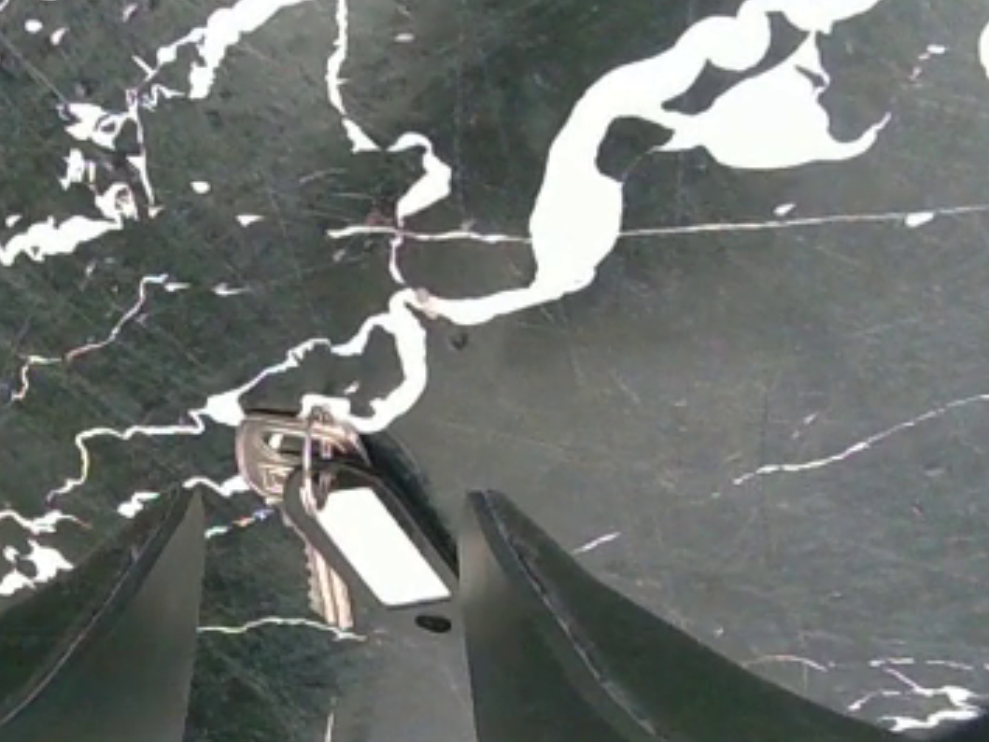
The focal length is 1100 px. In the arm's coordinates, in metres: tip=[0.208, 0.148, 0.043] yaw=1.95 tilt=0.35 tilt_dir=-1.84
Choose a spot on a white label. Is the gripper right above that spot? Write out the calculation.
White label: at (354, 519)
Going straight down, the gripper lands at: (388, 376)
Offset right in the picture ≈ -0.004 m
Offset up in the picture ≈ -0.029 m
Picture right, in the arm's axes = (cos(yaw), sin(yaw)) = (cos(1.95), sin(1.95)) = (-0.370, 0.929)
Picture up, in the arm's axes = (-sin(yaw), cos(yaw)) = (-0.929, -0.370)
Move = offset right · picture right + offset up · picture up = -0.004 · (-0.370, 0.929) + (-0.029) · (-0.929, -0.370) = (0.028, 0.007) m
New position = tip + move = (0.208, 0.148) + (0.028, 0.007) = (0.236, 0.155) m
Length of the move = √(0.028² + 0.007²) = 0.029 m
Lined up (within 0.02 m)? 0.029 ≥ 0.02, so no
